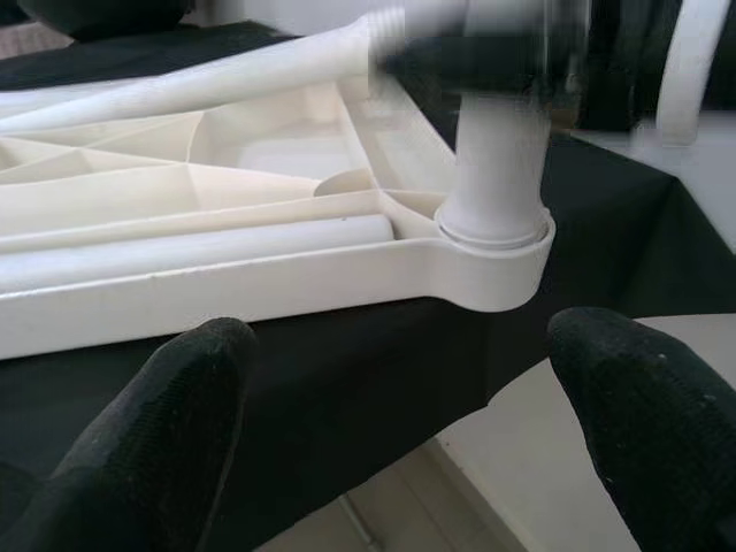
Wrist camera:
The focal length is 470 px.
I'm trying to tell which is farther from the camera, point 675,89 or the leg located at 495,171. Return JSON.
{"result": "leg located at 495,171"}
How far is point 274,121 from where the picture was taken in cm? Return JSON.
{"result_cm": 41.3}
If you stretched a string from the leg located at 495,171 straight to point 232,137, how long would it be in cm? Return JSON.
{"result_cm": 26.9}
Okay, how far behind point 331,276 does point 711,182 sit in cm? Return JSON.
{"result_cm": 10.5}
